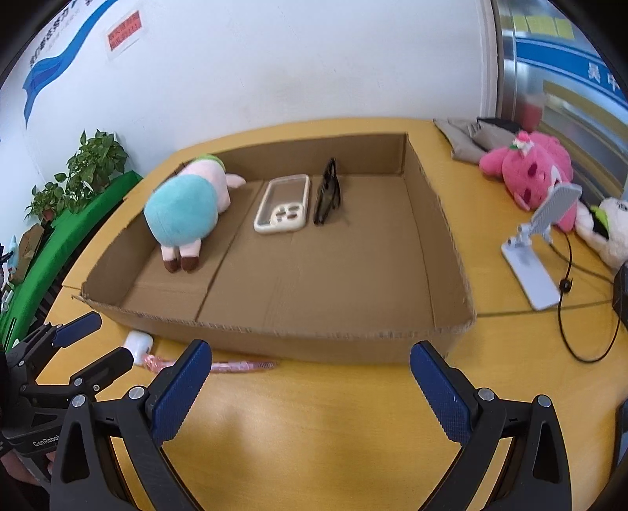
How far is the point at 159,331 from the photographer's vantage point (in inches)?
8.36

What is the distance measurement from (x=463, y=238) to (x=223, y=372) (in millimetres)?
332

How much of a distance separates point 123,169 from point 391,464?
57.74 inches

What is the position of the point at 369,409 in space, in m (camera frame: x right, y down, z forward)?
(0.048, 0.114, 0.172)

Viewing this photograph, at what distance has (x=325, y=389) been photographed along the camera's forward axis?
191 mm

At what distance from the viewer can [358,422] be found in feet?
0.546

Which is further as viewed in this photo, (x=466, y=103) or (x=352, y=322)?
(x=466, y=103)

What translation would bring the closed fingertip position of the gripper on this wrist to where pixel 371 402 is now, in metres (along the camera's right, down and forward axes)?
(0.049, 0.073, 0.047)

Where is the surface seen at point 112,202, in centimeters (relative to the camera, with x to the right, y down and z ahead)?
(-99.0, -34.1, 85.9)

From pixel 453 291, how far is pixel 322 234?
188mm

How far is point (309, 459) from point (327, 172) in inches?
14.27

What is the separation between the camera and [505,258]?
241mm

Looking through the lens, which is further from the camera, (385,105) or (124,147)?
(124,147)

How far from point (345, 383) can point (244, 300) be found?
0.467 ft

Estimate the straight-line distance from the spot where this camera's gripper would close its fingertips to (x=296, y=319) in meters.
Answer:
0.110

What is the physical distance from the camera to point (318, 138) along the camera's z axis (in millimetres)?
359

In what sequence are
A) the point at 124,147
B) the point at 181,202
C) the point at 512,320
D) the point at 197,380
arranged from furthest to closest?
the point at 124,147 → the point at 181,202 → the point at 512,320 → the point at 197,380

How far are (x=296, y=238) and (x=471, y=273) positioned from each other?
0.225m

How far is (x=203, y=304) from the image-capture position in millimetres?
268

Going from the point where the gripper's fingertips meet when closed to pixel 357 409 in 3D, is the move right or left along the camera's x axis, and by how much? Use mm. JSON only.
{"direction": "right", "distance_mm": 37}

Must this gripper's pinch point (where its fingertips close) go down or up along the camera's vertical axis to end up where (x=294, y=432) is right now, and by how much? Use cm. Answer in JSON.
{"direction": "down", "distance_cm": 9.8}

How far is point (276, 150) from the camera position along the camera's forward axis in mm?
387

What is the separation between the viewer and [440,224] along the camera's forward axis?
196 mm

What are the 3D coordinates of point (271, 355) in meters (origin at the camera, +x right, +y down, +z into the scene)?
(-0.035, 0.075, 0.204)

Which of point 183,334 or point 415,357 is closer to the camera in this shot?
point 415,357

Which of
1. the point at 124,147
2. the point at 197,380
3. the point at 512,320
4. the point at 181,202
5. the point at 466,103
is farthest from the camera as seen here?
the point at 124,147

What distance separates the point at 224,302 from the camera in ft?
0.871
